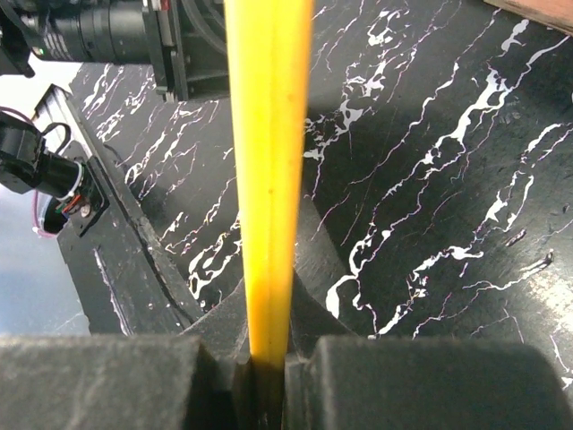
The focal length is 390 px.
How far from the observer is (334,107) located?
1.253 feet

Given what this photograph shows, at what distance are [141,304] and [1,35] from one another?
28.9 cm

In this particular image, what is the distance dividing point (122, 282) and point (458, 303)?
1.247ft

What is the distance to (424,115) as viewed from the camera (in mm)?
328

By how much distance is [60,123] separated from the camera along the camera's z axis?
67.3 cm

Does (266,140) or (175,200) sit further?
(175,200)

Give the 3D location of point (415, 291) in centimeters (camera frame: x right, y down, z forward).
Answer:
(9.5, 5.6, 28.7)

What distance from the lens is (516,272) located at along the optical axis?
0.257m

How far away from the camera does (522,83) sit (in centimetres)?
29.4

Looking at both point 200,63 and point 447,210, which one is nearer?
point 447,210

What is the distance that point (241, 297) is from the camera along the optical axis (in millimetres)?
103

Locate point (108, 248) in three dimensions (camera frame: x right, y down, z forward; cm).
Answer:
(-23.7, 4.5, 50.9)

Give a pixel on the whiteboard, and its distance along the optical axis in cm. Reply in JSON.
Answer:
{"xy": [270, 134], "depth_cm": 4.9}

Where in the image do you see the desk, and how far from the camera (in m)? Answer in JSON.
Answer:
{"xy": [477, 179], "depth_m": 0.288}

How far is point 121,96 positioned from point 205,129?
0.239m

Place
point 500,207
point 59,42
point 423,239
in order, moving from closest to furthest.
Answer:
point 500,207, point 423,239, point 59,42

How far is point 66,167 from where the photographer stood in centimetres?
56.1

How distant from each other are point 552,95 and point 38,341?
339 mm

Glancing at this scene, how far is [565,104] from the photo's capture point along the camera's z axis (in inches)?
10.77
